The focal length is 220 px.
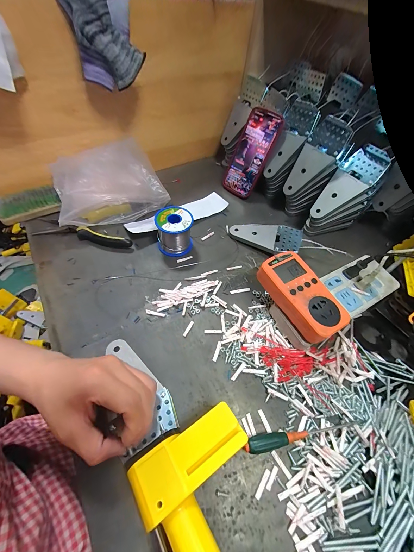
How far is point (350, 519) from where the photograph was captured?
230mm

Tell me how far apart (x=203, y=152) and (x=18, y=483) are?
711 mm

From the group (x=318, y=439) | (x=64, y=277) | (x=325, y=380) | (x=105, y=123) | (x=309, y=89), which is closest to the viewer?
(x=318, y=439)

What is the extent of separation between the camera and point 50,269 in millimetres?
380

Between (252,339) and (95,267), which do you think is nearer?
(252,339)

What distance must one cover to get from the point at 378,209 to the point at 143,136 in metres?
0.529

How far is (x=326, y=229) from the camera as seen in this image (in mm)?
473

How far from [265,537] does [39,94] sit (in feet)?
2.174

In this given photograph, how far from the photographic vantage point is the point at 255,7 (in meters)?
0.443

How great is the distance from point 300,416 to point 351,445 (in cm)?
6.2

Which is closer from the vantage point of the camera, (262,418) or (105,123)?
(262,418)

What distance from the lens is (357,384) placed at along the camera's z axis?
1.005 feet

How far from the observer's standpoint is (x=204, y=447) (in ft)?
0.697

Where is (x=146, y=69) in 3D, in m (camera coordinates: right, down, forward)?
(-0.105, -0.359, 0.386)

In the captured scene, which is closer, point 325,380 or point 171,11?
point 325,380

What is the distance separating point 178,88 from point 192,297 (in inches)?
18.26

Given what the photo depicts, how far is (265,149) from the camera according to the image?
1.558ft

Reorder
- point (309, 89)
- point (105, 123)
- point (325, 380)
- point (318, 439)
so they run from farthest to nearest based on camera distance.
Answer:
1. point (309, 89)
2. point (105, 123)
3. point (325, 380)
4. point (318, 439)

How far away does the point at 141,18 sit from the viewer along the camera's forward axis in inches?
13.63

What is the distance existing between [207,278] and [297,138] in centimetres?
34.0

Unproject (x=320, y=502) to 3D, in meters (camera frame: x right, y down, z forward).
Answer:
(0.121, 0.241, 0.235)

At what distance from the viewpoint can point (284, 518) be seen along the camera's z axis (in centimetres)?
22.9

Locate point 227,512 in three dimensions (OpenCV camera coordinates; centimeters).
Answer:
(2.1, 24.4, 22.9)
